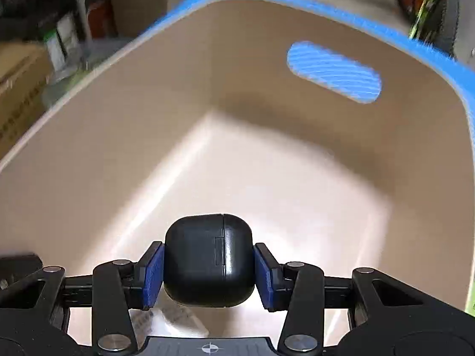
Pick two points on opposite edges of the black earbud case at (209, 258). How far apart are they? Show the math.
Physical span ≈ 4.0 cm
Edge pixels: (209, 214), (209, 307)
Span in pixels = 307 - 214 = 93 px
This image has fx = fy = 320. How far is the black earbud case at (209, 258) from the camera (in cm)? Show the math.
Depth = focal length * physical span / span in pixels = 320 * 4.0 / 93 = 13.8 cm
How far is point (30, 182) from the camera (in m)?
0.141
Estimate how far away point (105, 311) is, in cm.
6.8
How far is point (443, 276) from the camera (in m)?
0.119
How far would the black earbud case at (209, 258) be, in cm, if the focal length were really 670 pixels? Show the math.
Depth = focal length * physical span / span in pixels = 670 * 4.0 / 93 = 28.8 cm
